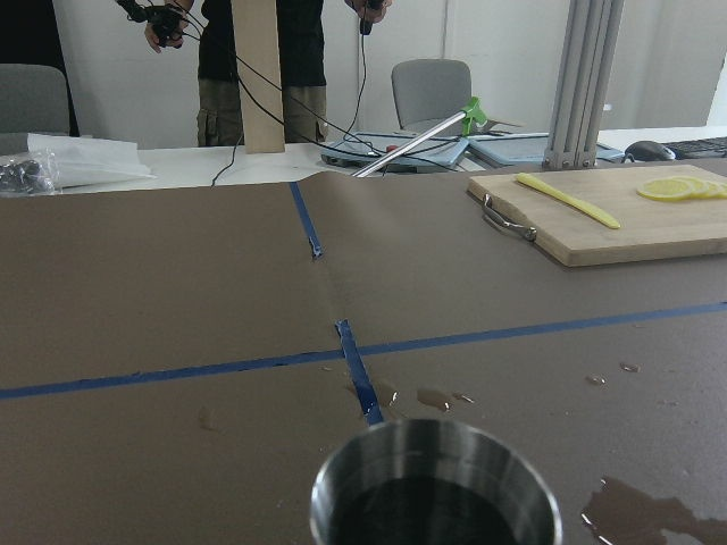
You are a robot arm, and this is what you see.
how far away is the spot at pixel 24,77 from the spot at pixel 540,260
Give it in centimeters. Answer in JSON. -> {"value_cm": 218.2}
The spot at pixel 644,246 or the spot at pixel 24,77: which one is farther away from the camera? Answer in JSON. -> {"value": "spot at pixel 24,77"}
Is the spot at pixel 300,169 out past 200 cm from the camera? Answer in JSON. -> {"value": false}
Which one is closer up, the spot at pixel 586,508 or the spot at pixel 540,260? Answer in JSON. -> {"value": "spot at pixel 586,508"}
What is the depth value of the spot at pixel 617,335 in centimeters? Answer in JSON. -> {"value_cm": 37.2}
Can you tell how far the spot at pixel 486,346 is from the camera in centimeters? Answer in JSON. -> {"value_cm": 36.0}
